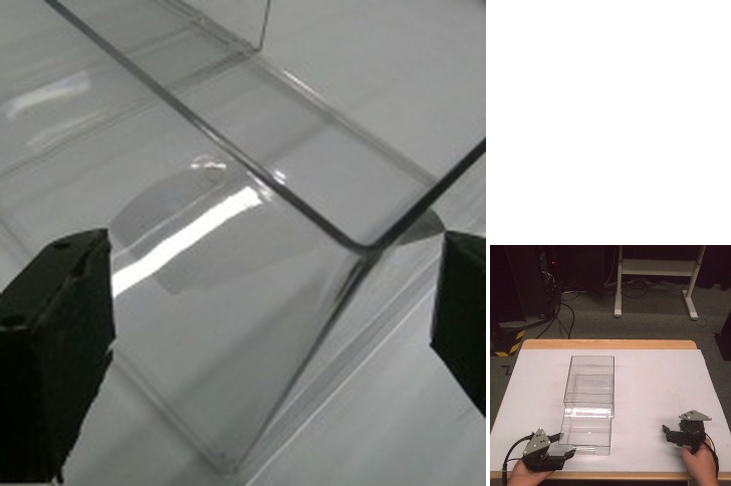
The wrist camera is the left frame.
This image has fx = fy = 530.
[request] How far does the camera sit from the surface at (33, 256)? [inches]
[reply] It's 6.6 inches away.
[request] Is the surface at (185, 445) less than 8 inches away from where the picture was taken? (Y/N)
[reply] Y.
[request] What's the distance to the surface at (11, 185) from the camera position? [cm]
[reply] I'd say 18.4 centimeters.
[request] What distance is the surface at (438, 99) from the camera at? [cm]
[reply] Close to 25.4 centimeters.
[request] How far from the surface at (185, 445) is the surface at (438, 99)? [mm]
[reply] About 199 millimeters.
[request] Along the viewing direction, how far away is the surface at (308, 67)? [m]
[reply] 0.256 meters or so.
